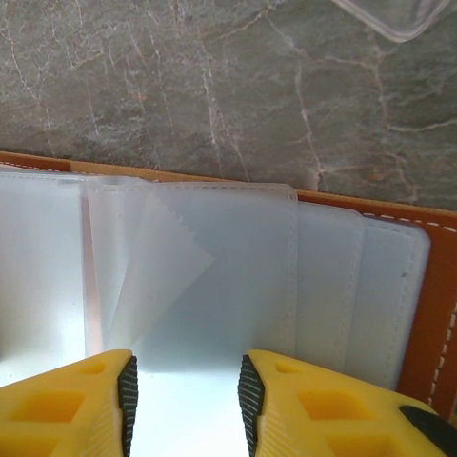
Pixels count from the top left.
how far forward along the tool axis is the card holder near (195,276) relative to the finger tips approximately 0.6 centimeters
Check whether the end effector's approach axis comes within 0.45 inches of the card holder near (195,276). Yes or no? no
